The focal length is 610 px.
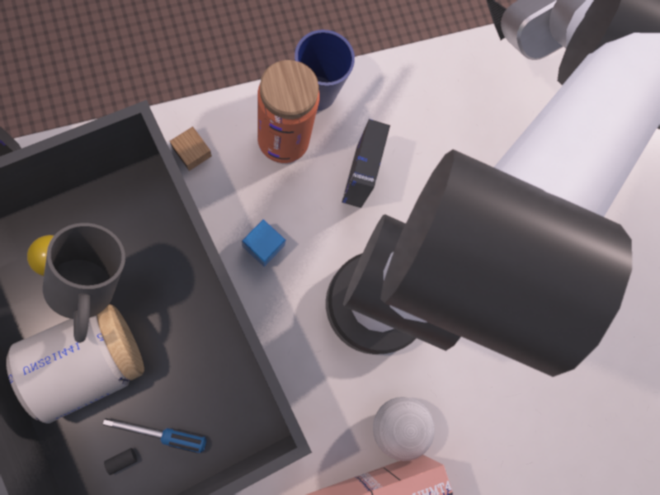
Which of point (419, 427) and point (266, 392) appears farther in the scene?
point (266, 392)

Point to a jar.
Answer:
[286,110]

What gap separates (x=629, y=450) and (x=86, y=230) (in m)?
0.654

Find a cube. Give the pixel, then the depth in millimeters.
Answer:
[263, 242], 682 millimeters

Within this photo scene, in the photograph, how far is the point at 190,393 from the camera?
67.3cm

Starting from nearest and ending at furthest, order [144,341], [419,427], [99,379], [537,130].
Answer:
[537,130] < [99,379] < [419,427] < [144,341]

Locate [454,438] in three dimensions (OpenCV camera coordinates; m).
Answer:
(0.142, 0.219, 0.699)

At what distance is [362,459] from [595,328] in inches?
17.77

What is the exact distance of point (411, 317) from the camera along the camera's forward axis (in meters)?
0.473

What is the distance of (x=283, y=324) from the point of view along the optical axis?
27.64 inches

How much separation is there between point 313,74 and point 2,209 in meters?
0.370

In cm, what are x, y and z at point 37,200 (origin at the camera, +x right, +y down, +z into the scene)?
(-33.1, -5.3, 68.9)

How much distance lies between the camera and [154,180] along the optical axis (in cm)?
71.5

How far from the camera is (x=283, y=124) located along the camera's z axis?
619 millimetres

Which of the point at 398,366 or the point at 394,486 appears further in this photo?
the point at 398,366

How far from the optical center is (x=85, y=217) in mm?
697

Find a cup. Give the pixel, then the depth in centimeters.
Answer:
(327, 62), 73.3 centimeters

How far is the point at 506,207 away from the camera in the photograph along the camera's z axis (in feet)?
0.949

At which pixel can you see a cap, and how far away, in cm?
[120, 461], 63.6 cm

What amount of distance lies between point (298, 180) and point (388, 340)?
0.722 ft

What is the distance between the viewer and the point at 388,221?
1.691 ft
